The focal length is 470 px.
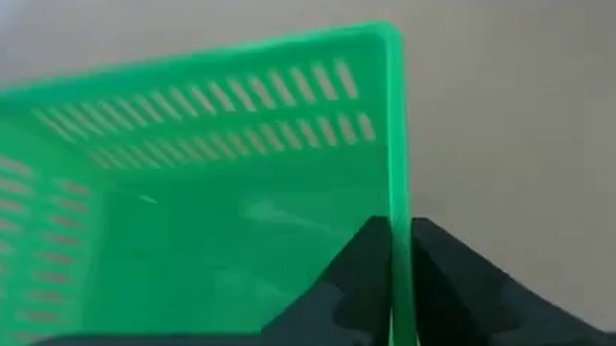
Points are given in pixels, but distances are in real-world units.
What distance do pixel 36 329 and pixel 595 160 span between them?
20.9 centimetres

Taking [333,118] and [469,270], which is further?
[333,118]

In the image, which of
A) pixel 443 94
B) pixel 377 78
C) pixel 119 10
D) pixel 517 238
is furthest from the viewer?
pixel 119 10

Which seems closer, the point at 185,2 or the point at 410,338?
the point at 410,338

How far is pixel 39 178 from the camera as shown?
0.18m

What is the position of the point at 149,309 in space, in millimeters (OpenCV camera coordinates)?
(-58, 51, 183)

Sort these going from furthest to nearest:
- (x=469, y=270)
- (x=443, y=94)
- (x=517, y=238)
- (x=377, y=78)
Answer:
(x=443, y=94)
(x=517, y=238)
(x=377, y=78)
(x=469, y=270)

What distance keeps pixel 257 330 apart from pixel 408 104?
10.5 cm

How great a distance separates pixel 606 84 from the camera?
0.564 feet

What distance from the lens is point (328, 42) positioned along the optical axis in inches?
5.10

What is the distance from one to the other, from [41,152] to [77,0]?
12.1 centimetres

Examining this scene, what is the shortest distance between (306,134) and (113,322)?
10.1cm

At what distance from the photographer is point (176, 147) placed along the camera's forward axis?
0.18m

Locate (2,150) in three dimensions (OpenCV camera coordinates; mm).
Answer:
(-101, -8, 166)

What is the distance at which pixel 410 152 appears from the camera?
18.3 cm

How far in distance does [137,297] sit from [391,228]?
12.5cm

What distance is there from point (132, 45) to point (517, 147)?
188mm

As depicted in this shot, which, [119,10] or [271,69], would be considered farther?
[119,10]

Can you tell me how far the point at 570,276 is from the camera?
0.500 ft

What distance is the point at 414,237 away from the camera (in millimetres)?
91

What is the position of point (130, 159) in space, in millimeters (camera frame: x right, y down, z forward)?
(-67, -6, 186)

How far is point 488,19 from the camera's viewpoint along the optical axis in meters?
0.20

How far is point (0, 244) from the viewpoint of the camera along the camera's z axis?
0.541 ft
